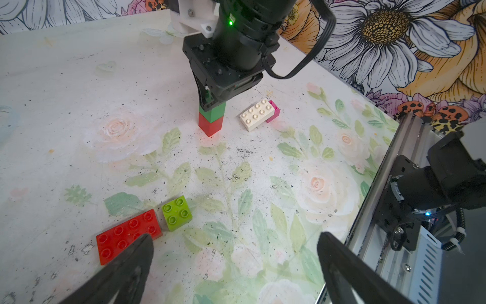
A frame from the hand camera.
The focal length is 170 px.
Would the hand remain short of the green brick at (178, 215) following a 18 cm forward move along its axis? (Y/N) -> N.
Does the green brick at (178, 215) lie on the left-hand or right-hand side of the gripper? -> Left.
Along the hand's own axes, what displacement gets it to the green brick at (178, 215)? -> Left by 7.7 cm / down by 8.5 cm / forward by 9.6 cm.
